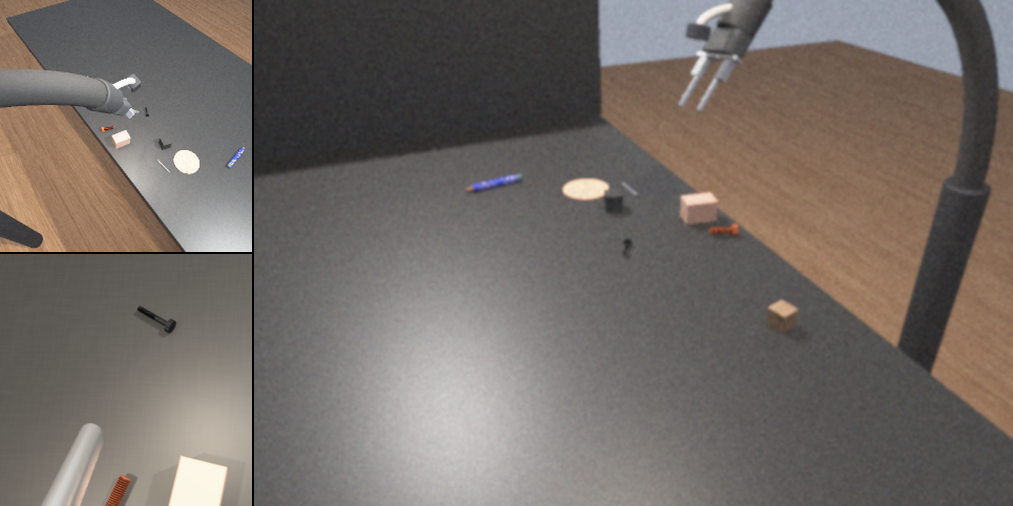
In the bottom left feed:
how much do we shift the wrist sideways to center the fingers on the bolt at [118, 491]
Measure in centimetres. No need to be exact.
Left 5 cm

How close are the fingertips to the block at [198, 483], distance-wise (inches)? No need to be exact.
Around 7 in

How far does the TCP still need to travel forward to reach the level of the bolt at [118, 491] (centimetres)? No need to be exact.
Around 15 cm

